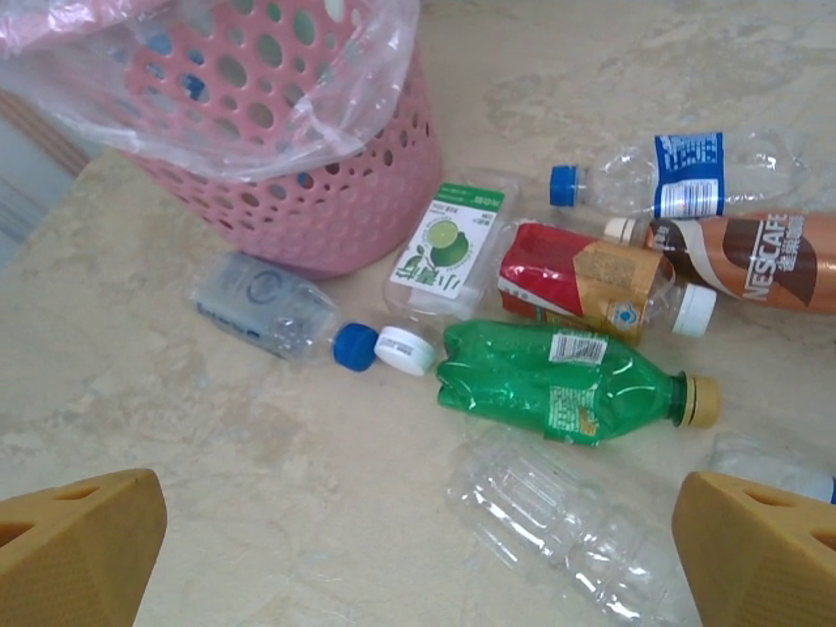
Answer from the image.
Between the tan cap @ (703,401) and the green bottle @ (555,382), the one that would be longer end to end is the green bottle.
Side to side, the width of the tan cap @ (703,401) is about 1.8 cm.
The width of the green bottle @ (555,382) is 6.3 cm.
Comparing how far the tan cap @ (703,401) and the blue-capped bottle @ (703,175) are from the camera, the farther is the blue-capped bottle.
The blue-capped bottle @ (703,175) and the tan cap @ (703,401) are 14.9 cm apart.
